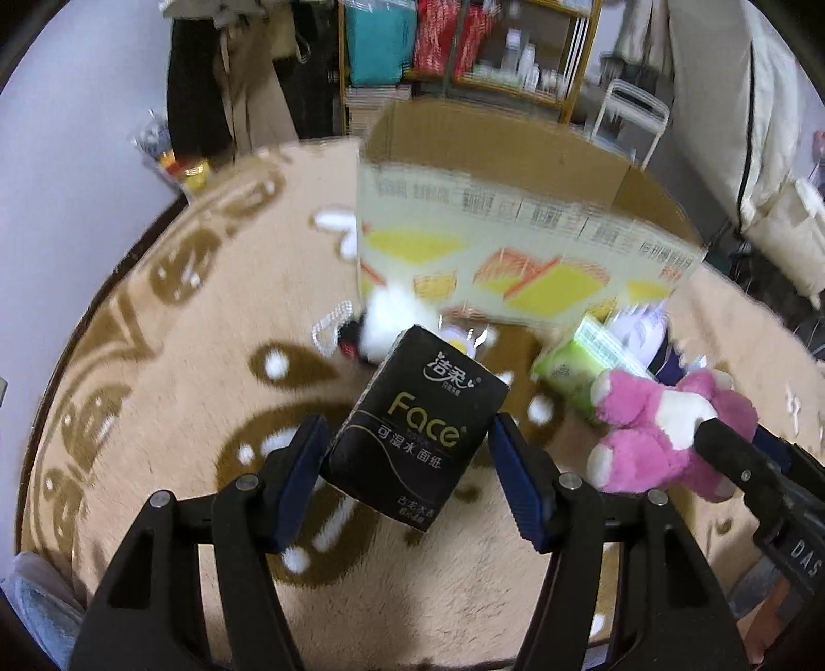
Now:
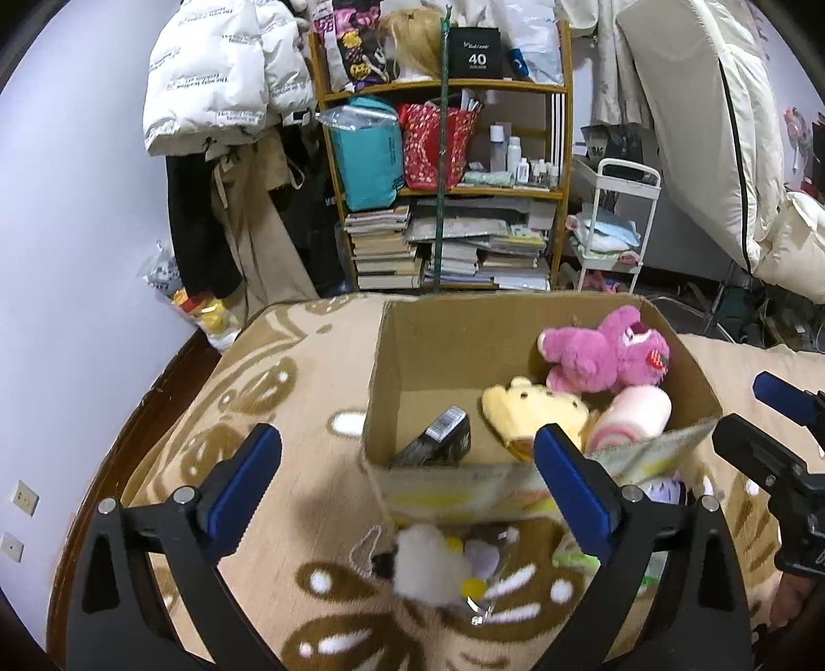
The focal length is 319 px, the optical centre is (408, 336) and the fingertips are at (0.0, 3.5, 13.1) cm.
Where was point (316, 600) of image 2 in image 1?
[268, 387]
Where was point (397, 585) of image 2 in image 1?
[366, 338]
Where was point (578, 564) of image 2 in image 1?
[560, 368]
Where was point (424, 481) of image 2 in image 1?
[412, 200]
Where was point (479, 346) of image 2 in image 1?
[471, 156]
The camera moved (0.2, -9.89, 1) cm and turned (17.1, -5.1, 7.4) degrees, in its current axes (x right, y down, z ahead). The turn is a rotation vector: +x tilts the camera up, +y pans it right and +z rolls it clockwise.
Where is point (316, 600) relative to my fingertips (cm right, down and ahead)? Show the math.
In image 1: (268, 387)
Lens distortion: too large to triangulate
Estimated depth ≈ 17.2 cm
Right of the camera ≈ -6.9 cm
Down from the camera ≈ 19.9 cm
Offset = (right, down, depth) - fingertips = (-6.9, 19.9, 17.2) - (0.0, 3.5, 13.1) = (-6.9, 16.4, 4.1) cm
Between the fingers? no
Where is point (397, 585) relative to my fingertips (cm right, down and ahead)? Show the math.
In image 1: (366, 338)
Lens distortion: too large to triangulate
Estimated depth ≈ 15.3 cm
Right of the camera ≈ -0.7 cm
Down from the camera ≈ 15.4 cm
Offset = (right, down, depth) - fingertips = (-0.7, 15.4, 15.3) - (0.0, 3.5, 13.1) = (-0.7, 11.9, 2.2) cm
Between the fingers? no
